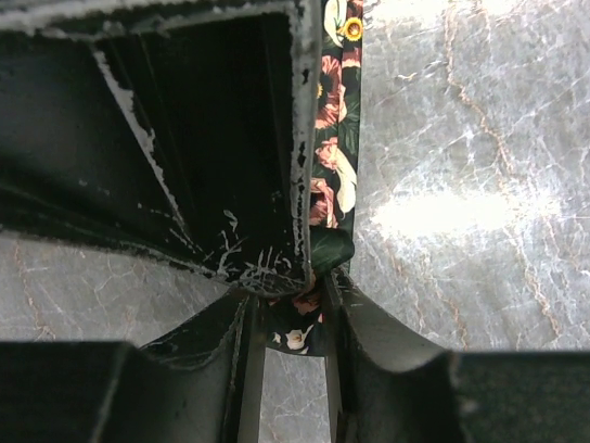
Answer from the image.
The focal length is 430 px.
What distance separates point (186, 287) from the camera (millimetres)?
Estimated at 166 mm.
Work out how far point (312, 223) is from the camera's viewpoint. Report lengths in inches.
About 5.4 in from the camera.
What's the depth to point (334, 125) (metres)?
It's roughly 0.141 m from the lens.
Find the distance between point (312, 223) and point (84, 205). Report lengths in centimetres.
Looks like 7.6 cm.
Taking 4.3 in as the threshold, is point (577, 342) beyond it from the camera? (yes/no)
Yes
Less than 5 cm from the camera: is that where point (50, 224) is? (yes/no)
No
